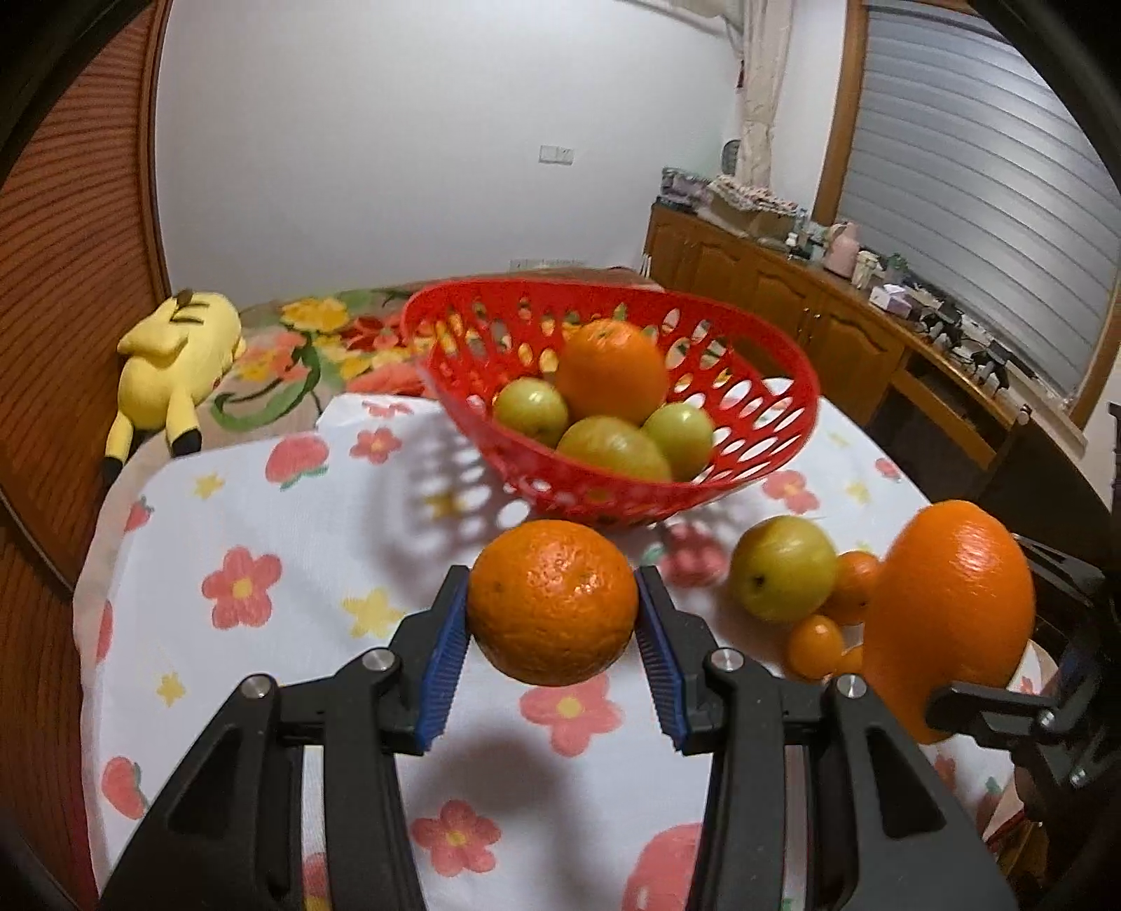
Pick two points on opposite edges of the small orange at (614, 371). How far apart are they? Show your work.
True size ~ 7.3 cm
Edge pixels: (557, 366), (668, 377)
Apparent size = sqrt((668 - 557)**2 + (377 - 366)**2) = 112 px
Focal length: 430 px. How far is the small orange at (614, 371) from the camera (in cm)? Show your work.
Depth = focal length * true size / apparent size = 430 * 7.3 / 112 = 28.0 cm
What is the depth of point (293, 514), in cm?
22.3
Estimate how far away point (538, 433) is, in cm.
25.8
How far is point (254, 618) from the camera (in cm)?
17.0
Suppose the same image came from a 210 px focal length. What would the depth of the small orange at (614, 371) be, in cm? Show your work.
Depth = focal length * true size / apparent size = 210 * 7.3 / 112 = 13.7 cm
